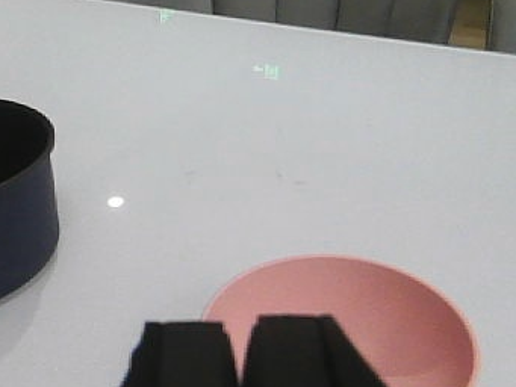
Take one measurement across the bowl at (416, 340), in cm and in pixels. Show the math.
Real size ≈ 13.2 cm
Edges: (223, 289), (477, 370)
Size in pixels = √((477 − 223)² + (370 − 289)²) = 267 px
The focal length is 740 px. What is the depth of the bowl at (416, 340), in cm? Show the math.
Distance = focal length × real size / size in pixels = 740 × 13.2 / 267 = 36.6 cm
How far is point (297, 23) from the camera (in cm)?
148.6
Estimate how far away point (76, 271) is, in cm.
51.2
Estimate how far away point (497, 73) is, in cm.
83.4
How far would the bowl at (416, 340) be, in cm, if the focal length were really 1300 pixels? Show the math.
Distance = focal length × real size / size in pixels = 1300 × 13.2 / 267 = 64.3 cm
